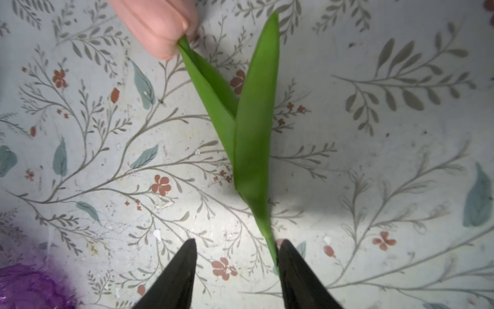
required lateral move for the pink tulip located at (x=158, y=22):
Left.
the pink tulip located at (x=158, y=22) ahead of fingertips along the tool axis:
36 mm.
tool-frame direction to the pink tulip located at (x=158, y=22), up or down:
Up.
